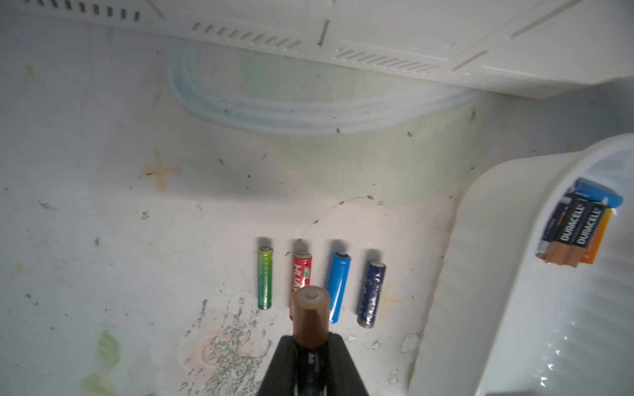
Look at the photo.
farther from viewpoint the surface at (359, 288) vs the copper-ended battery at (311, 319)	The surface at (359, 288)
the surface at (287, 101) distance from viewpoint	14.1 cm
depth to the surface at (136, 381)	17.3 cm
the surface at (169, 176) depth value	14.4 cm
